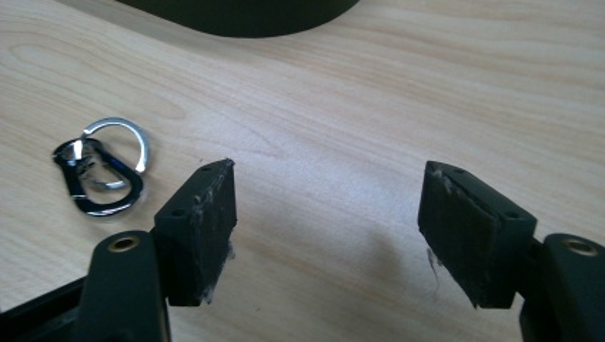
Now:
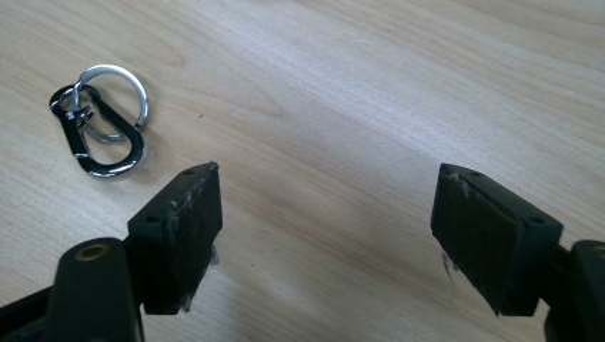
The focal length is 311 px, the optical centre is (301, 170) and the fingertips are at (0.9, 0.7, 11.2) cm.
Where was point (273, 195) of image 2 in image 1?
[275, 231]
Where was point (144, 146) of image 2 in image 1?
[143, 188]
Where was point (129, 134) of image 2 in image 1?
[129, 176]
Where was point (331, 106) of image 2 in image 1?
[325, 143]
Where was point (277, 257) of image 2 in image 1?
[284, 297]
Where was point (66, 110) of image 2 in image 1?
[68, 159]
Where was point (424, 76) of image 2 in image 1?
[407, 112]
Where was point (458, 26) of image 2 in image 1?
[430, 72]
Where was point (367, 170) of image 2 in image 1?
[363, 197]
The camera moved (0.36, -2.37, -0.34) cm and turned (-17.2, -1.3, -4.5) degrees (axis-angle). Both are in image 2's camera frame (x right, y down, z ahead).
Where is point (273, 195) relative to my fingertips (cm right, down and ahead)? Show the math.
Same point in image 1: (275, 231)
Lens distortion: small
Without the rotation = (275, 231) rotated by (17.2, 1.3, 4.5) degrees = (281, 135)
Parallax in y = 135 − 195 = -60 px
Pixels from centre = 135 − 170 = -35 px
Depth = (focal length × move down − pixels from centre × move ahead) / parallax = (311 × (-2.37) − (-35) × (-0.34)) / (-60) = (-737.07 − 11.9) / (-60) = -748.97 / (-60) = 12.5 cm
Right of the camera = (x − centre x) × depth / focal length = (273 − 301) × 12.5 / 311 = -1.1 cm
Down from the camera = (y − centre y) × depth / focal length = (195 − 170) × 12.5 / 311 = 1.0 cm
Offset = (right, down, depth) − fingertips = (-1.1, 1.0, 12.5) − (0.9, 0.7, 11.2) = (-2.0, 0.3, 1.3) cm
Would closing now pinch that exact spot? maybe
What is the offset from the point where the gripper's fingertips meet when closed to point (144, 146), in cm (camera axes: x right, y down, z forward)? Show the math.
Same point in image 1: (143, 188)
Lens distortion: small
Without the rotation = (143, 188) rotated by (17.2, 1.3, 4.5) degrees = (149, 81)
Parallax in y = 81 − 146 = -65 px
Pixels from centre = 81 − 170 = -89 px
Depth = (focal length × move down − pixels from centre × move ahead) / parallax = (311 × (-2.37) − (-89) × (-0.34)) / (-65) = (-737.07 − 30.26) / (-65) = -767.33 / (-65) = 11.8 cm
Right of the camera = (x − centre x) × depth / focal length = (144 − 301) × 11.8 / 311 = -6.0 cm
Down from the camera = (y − centre y) × depth / focal length = (146 − 170) × 11.8 / 311 = -0.9 cm
Offset = (right, down, depth) − fingertips = (-6.0, -0.9, 11.8) − (0.9, 0.7, 11.2) = (-6.9, -1.6, 0.6) cm
Would closing now pinch that exact spot? no
